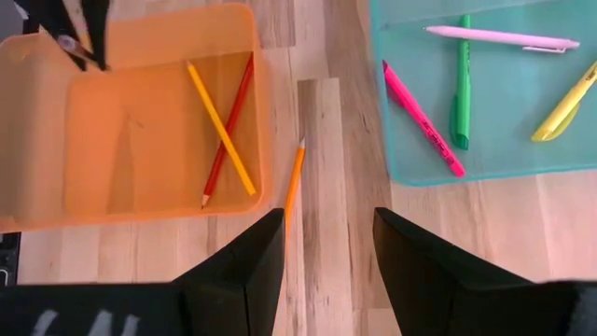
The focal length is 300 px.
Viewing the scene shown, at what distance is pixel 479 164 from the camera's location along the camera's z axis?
0.293m

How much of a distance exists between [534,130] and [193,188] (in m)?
0.349

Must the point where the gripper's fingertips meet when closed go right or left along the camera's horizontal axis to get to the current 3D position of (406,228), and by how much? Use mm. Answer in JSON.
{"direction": "right", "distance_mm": 19}

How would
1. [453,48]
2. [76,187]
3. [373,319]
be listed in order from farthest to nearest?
[76,187], [453,48], [373,319]

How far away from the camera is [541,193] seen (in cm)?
28.4

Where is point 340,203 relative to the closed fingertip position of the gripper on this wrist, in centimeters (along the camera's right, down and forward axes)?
(2.5, 1.6, 19.4)

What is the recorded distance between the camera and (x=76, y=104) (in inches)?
13.68

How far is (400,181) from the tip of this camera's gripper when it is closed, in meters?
0.205

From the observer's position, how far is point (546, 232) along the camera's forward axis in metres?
0.279

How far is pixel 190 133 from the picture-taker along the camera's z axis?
0.328 metres

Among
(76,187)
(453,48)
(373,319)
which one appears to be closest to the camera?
(373,319)

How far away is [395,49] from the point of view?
31.6cm

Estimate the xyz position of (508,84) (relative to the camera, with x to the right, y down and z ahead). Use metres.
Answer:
(0.206, -0.085, 0.302)

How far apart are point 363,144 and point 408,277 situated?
23.9 cm

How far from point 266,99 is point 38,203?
275 millimetres

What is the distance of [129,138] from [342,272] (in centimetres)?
27.2

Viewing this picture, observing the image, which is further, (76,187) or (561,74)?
(76,187)

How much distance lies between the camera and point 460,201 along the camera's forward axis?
29.1 cm

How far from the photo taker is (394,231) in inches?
3.34

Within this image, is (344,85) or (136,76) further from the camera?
(136,76)

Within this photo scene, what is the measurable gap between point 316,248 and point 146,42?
0.900 feet

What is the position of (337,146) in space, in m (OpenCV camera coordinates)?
(0.033, -0.023, 0.311)

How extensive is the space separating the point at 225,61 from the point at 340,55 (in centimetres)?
12.8

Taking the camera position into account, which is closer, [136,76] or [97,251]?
[97,251]

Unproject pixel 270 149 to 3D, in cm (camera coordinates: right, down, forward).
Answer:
(-3.5, -2.0, 31.6)

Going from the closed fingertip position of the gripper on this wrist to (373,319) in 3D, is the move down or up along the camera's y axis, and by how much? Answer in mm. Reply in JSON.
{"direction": "down", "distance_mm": 124}

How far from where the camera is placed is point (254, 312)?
6.4 centimetres
